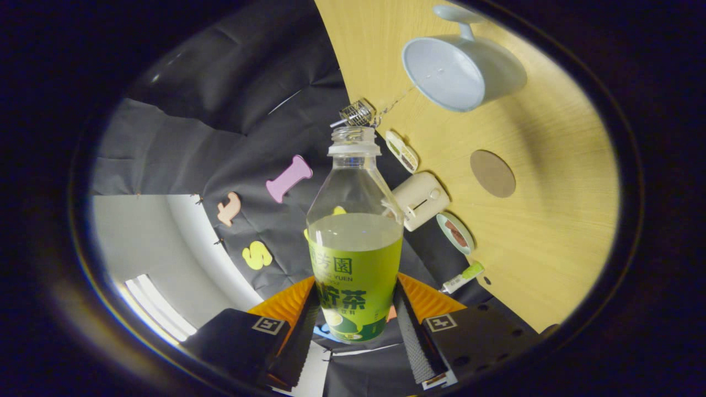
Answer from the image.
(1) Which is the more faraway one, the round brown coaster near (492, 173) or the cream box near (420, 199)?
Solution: The cream box is the more distant one.
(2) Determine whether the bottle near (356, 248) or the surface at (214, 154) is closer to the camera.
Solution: the bottle near (356, 248)
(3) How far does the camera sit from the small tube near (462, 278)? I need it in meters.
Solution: Looks like 0.500 m.
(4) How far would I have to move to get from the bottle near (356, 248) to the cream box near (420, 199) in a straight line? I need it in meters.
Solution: Around 0.401 m, point to point.
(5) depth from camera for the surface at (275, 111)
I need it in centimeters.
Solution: It's 84.5 cm away.
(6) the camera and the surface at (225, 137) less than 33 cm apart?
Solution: no
